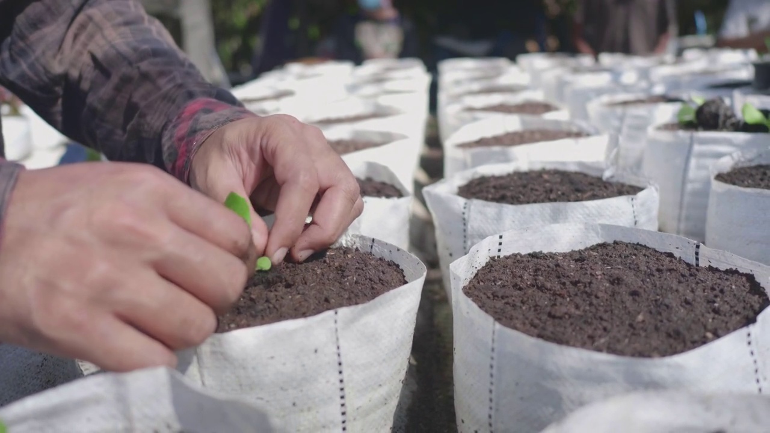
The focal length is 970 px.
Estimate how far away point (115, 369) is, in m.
0.669
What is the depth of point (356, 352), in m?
0.776
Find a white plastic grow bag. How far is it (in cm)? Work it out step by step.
Position in the image: (501, 218)
Opposite edges: (434, 218), (656, 197)
Size in pixels = sqrt((656 - 434)^2 + (218 - 197)^2) = 223 px
Actual size: about 24.0 cm
Depth = focal length * actual size / size in pixels = 970 * 24.0 / 223 = 104.4 cm
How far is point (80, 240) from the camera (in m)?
0.654
